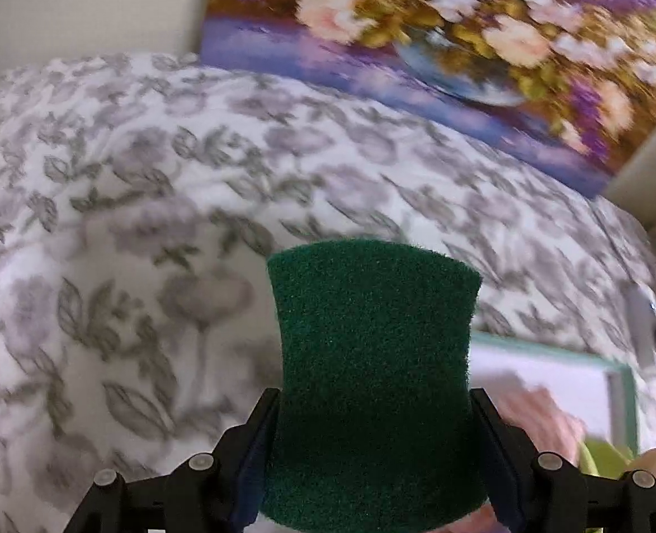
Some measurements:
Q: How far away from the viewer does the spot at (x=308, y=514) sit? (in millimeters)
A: Approximately 81 mm.
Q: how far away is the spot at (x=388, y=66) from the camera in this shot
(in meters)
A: It's about 0.346 m away.
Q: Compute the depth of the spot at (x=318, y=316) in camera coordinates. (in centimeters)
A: Depth: 10.4 cm.
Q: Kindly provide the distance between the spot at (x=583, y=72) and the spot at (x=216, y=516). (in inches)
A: Close to 19.2 in.
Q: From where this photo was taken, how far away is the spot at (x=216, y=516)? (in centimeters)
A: About 5.9 cm from the camera.
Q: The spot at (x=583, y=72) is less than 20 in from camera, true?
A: Yes.
